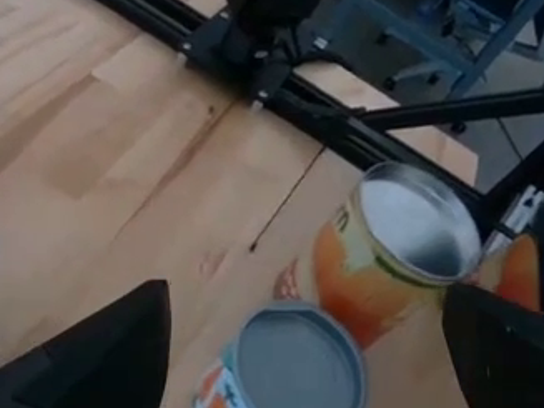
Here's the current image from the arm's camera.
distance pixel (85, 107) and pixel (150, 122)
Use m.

About 0.068 meters, straight-line.

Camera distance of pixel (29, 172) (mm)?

484 millimeters from the camera.

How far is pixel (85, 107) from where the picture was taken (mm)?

562 millimeters, roughly.

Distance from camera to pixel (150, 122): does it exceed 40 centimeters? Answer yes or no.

yes

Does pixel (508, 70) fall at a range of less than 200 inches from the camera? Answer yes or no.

yes

